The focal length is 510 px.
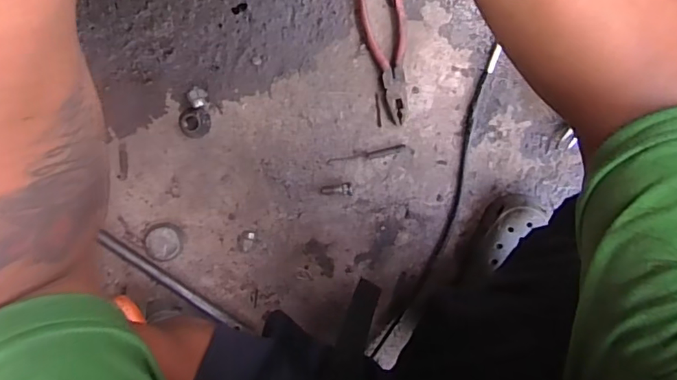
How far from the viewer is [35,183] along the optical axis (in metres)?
0.22

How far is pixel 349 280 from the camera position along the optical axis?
708 millimetres

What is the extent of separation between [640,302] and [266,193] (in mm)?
519

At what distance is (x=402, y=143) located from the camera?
2.251 feet

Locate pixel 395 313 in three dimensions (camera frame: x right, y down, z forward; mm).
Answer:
(81, 176, 719)

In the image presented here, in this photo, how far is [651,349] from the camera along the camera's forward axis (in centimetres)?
22.0

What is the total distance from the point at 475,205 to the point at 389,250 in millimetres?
134

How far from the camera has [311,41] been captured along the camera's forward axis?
0.66m

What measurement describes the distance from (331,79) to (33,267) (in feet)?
1.57

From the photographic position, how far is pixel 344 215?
2.290ft

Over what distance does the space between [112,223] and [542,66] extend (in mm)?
592

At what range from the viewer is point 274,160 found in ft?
2.25

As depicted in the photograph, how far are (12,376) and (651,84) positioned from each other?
0.34 m

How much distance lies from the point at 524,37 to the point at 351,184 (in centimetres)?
42.8

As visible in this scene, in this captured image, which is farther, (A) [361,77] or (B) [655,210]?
(A) [361,77]

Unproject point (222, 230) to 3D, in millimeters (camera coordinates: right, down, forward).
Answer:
(-159, 55, 694)

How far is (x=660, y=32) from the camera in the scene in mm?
255

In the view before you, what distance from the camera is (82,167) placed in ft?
0.77

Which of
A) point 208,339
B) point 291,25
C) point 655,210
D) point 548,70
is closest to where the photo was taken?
point 655,210

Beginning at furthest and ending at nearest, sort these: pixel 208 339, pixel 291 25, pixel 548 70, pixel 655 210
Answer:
pixel 291 25, pixel 208 339, pixel 548 70, pixel 655 210

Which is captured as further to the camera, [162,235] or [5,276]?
[162,235]

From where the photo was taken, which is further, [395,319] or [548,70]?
[395,319]

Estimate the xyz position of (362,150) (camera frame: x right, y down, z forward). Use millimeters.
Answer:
(33, -54, 687)
